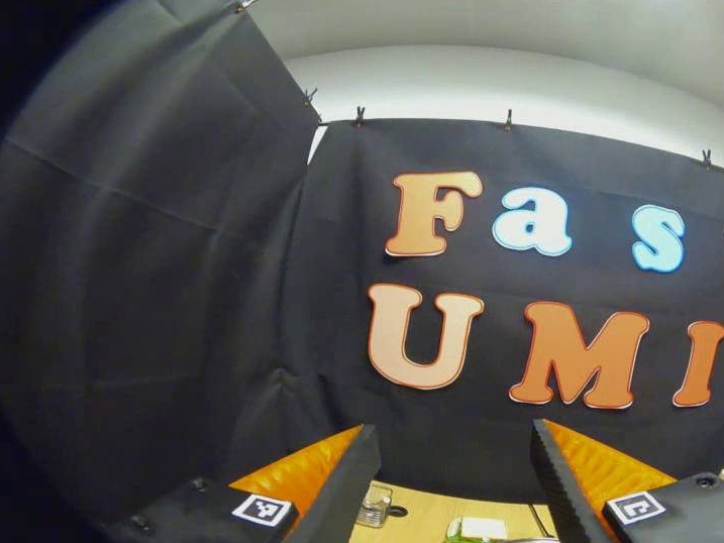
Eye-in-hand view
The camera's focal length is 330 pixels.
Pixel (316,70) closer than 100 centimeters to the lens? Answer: No
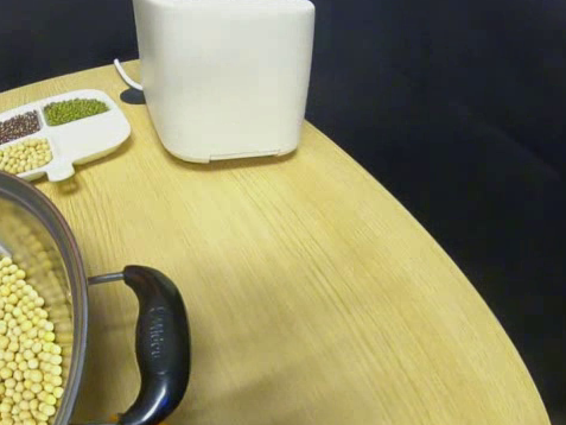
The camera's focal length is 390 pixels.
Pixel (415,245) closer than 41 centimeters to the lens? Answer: Yes
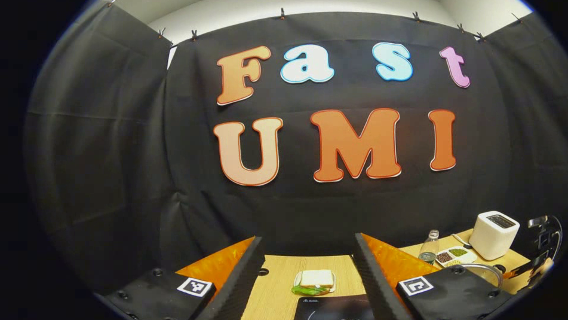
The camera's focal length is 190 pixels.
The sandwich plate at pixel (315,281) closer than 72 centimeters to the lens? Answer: Yes
